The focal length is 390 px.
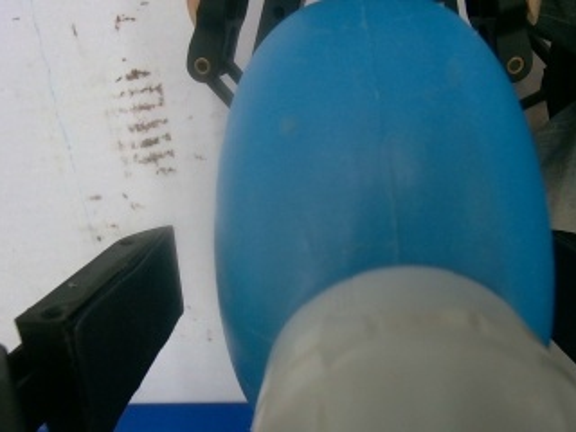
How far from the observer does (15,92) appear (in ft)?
0.932

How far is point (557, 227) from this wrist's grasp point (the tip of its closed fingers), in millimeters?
345

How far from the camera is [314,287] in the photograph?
63mm

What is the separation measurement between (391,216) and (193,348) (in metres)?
0.297

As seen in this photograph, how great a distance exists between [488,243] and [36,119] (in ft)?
1.036

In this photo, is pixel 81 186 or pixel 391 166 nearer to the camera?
pixel 391 166

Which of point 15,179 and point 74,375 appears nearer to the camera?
point 74,375

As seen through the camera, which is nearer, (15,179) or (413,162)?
(413,162)

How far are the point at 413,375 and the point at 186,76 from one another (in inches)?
10.15

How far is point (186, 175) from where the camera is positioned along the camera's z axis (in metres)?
0.283

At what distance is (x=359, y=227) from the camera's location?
6.2 centimetres

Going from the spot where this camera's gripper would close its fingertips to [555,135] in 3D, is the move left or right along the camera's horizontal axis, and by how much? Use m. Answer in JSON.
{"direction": "right", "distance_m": 0.270}

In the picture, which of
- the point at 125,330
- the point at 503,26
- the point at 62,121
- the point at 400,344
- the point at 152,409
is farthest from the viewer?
the point at 152,409

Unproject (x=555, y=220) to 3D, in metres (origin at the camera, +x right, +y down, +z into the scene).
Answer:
(0.260, 0.004, 0.360)

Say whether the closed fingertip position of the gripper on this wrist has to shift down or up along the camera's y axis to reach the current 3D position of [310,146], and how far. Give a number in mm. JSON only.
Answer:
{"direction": "up", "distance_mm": 19}

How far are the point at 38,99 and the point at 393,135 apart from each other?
0.298m

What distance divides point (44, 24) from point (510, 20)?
287 millimetres

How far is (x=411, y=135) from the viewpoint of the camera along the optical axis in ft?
0.206

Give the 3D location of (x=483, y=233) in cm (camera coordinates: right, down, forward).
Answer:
(3.2, 0.3, 6.1)

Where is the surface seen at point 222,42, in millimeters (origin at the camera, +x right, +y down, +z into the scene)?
(-19, -52, 119)

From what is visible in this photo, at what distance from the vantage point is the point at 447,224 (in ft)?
0.201

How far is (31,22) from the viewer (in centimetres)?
27.0

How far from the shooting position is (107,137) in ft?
0.931

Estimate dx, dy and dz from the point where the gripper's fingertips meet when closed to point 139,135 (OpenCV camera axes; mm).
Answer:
(-121, -63, 168)

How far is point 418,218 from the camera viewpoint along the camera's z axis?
0.202ft

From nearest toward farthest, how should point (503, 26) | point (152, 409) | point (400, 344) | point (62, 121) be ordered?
1. point (400, 344)
2. point (503, 26)
3. point (62, 121)
4. point (152, 409)

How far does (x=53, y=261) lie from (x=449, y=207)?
0.332 meters
